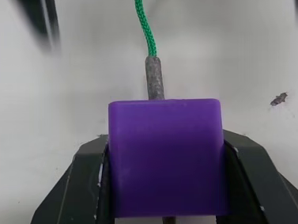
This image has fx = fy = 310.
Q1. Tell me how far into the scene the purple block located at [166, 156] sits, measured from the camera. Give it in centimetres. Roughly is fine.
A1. I'd say 8 centimetres.

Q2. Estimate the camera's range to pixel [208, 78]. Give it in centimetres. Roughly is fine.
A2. Maybe 11 centimetres.

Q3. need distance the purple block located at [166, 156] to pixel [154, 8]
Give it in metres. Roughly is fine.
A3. My estimate is 0.07 metres.

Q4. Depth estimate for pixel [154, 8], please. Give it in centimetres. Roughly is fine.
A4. It's about 12 centimetres away.

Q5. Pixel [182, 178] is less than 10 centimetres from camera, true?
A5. Yes.

